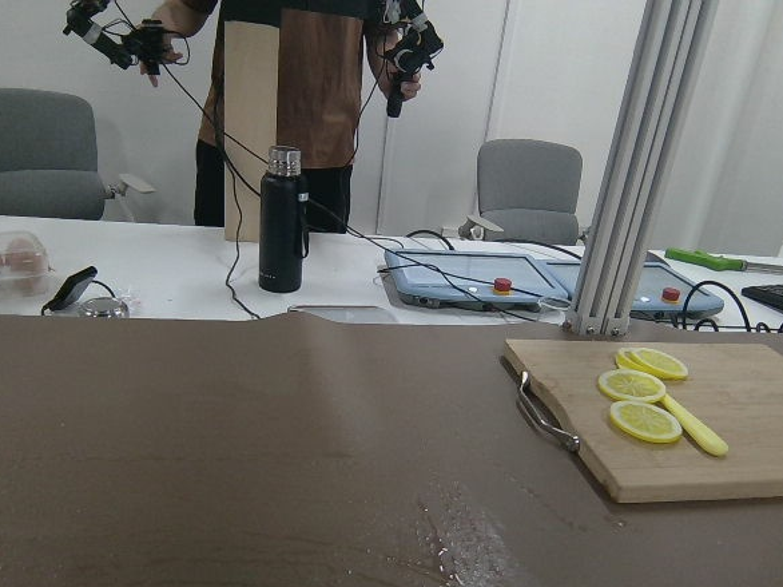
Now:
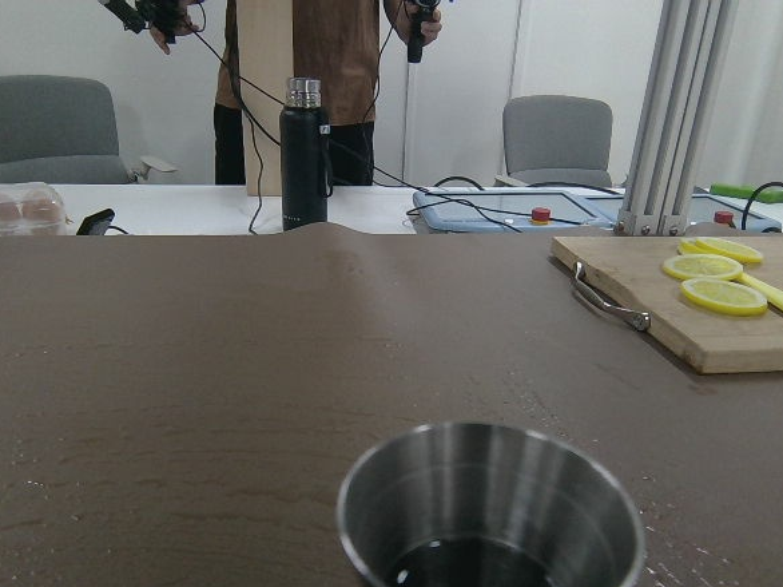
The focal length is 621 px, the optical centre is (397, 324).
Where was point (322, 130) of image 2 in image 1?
[300, 198]
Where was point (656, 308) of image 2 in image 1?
[586, 432]
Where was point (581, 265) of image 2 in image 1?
[527, 375]
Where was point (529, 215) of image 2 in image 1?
[492, 284]
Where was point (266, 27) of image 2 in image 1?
[252, 85]
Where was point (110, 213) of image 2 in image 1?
[92, 270]
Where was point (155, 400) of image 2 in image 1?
[141, 524]
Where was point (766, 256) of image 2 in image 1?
[692, 369]
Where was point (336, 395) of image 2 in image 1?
[300, 521]
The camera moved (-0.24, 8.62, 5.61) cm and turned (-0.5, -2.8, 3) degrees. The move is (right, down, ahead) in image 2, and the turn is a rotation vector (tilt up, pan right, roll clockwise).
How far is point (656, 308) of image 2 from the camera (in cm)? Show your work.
Match in image 1: (586, 432)
Lens distortion: small
With the camera's turn undone = (586, 432) rotated by (0.5, 2.8, -3) degrees = (625, 417)
Disparity in y = 417 - 308 = 109 px
Pixels from centre = 417 - 324 = 93 px
Depth = (focal length · move down - pixels from centre · move ahead) / disparity = (621 · 8.62 - 93 · 5.61) / 109 = (5353.02 - 521.73) / 109 = 4831.29 / 109 = 44.3 cm
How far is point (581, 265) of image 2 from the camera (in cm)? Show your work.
Match in image 1: (527, 375)
Lens distortion: small
With the camera's turn undone = (527, 375) rotated by (0.5, 2.8, -3) degrees = (561, 362)
Disparity in y = 362 - 265 = 97 px
Pixels from centre = 362 - 324 = 38 px
Depth = (focal length · move down - pixels from centre · move ahead) / disparity = (621 · 8.62 - 38 · 5.61) / 97 = (5353.02 - 213.18) / 97 = 5139.84 / 97 = 53.0 cm
